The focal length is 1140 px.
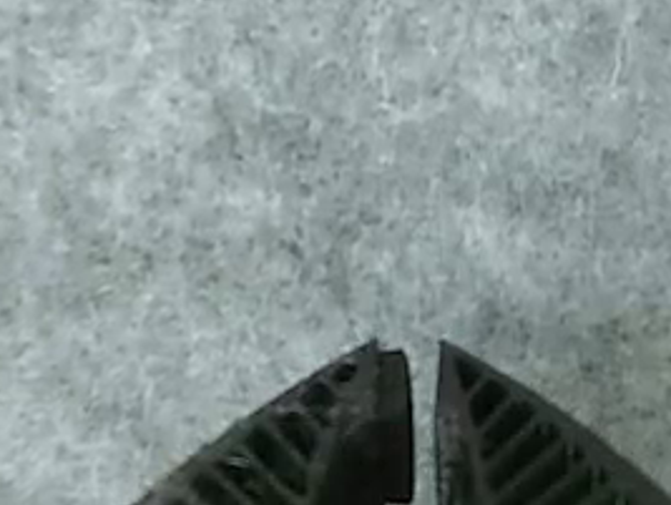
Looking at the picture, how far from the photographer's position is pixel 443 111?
136 mm

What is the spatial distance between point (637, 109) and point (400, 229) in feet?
0.104

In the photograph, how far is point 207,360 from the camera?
0.139 m

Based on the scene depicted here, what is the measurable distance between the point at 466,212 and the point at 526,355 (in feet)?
0.061

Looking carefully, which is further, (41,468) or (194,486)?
(41,468)

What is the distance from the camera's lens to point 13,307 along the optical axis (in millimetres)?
142

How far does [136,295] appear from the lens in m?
0.140

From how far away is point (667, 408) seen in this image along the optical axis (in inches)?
5.22

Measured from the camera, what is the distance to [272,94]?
13.8cm

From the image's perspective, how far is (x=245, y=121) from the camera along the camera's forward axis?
0.138 metres

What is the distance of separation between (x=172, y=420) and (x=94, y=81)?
4.2 cm

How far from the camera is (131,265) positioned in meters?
0.140

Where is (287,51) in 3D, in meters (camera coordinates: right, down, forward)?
(-0.006, -0.024, 0.138)

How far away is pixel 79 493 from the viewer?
0.461ft

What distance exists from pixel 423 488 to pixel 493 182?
38 mm

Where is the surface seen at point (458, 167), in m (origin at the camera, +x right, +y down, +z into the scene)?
(0.015, -0.010, 0.136)

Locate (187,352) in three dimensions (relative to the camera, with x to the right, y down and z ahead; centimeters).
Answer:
(-1.8, 1.2, 13.9)

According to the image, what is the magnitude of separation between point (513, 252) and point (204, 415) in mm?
42

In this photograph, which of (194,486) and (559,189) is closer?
(194,486)
